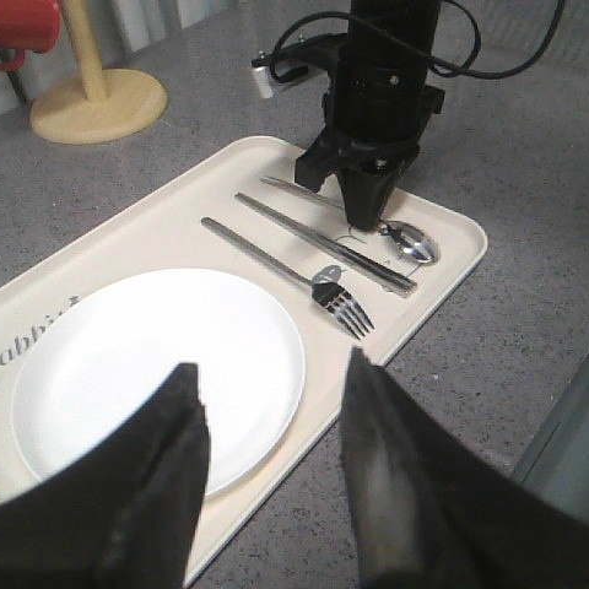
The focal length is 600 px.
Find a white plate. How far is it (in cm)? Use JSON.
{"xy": [102, 358], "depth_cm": 41.1}
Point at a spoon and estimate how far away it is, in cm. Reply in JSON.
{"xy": [414, 244], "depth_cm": 47.1}
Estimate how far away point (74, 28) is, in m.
0.611
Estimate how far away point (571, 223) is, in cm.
48.7
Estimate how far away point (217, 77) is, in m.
0.719
